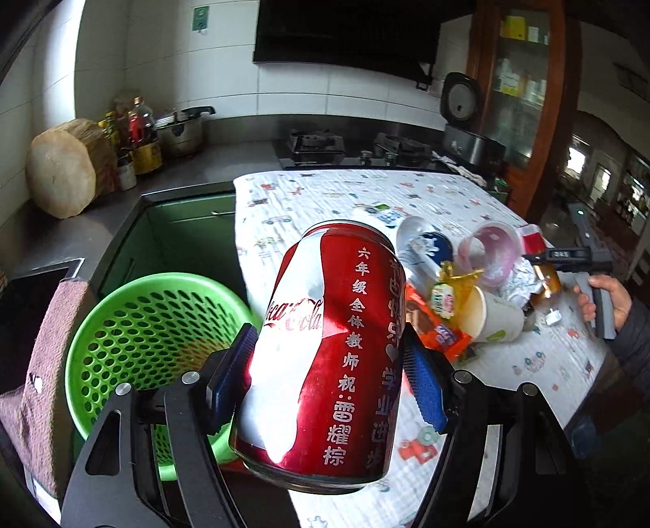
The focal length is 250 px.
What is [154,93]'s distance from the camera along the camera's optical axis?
72.2 centimetres

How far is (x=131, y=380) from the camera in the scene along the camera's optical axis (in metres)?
0.276

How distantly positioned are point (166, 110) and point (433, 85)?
54.56 inches

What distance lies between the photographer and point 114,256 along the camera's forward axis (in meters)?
0.409

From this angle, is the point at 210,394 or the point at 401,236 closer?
the point at 210,394

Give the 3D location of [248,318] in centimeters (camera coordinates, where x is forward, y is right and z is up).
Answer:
(26.6, -8.9, -6.3)

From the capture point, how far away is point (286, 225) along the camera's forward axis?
0.444m

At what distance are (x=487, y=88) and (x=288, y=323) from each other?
5.343 ft

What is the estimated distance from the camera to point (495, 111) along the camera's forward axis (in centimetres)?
102.6

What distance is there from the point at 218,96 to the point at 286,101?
32.0cm

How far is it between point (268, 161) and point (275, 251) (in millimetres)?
522

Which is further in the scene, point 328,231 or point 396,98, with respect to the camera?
point 396,98

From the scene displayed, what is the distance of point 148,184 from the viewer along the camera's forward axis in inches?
24.23

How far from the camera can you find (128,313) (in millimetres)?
276

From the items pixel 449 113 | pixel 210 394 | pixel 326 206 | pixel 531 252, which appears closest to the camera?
pixel 210 394

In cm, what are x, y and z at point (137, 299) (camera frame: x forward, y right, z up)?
(28.5, -27.6, -5.4)

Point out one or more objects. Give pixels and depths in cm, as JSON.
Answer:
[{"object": "dented red Coca-Cola can", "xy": [325, 345], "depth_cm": 7.8}, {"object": "pot", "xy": [183, 130], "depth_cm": 73.4}, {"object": "paper cup", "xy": [492, 317], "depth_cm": 23.6}, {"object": "grey kitchen counter", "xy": [195, 171], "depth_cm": 69.9}, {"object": "rice cooker", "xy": [467, 134], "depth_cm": 90.9}, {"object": "gas stove", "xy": [354, 150], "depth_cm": 95.3}]

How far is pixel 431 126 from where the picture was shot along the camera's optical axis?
124.2 centimetres
